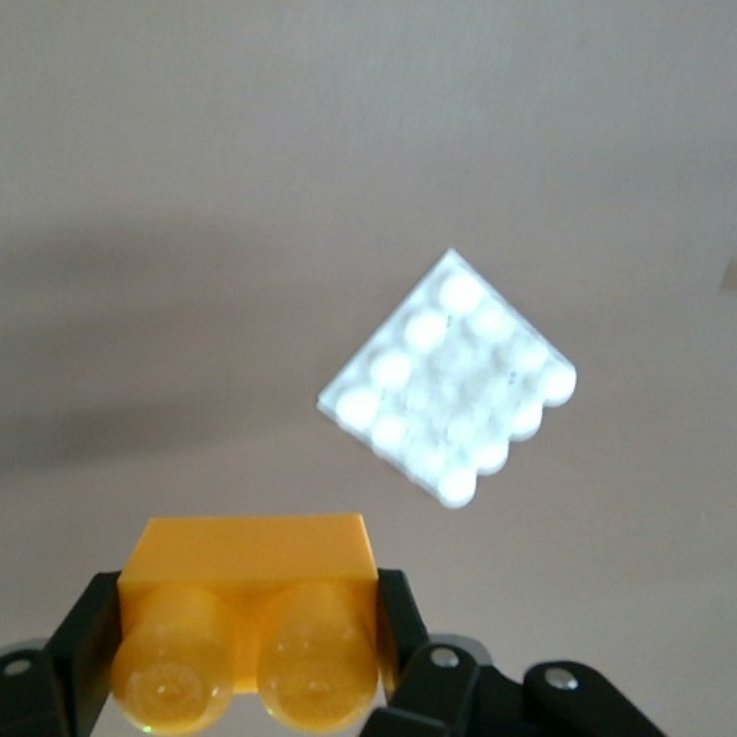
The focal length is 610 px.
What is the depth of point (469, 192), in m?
0.37
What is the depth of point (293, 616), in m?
0.13
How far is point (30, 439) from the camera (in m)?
0.38
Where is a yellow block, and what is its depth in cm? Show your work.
Pixel: (247, 552)
Endpoints: (243, 517), (245, 691)
Apparent size = sqrt((245 - 243)**2 + (691 - 517)**2) = 174 px
True size ~ 4.5 cm
Distance from the camera = focal length * true size / apparent size = 610 * 4.5 / 174 = 15.8 cm
